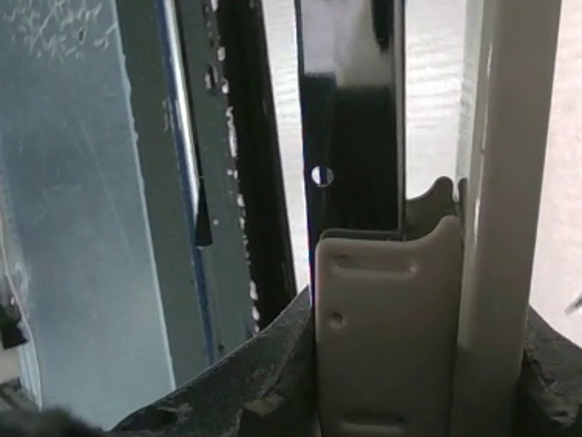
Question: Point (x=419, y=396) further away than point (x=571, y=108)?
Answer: No.

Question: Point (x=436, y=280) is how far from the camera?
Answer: 0.093 m.

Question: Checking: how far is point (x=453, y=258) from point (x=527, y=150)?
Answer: 0.020 m.

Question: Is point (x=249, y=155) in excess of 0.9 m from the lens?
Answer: No.

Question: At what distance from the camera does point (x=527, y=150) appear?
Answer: 0.078 m.

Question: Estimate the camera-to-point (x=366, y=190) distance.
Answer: 0.097 m.

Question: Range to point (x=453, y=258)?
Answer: 0.092 m.

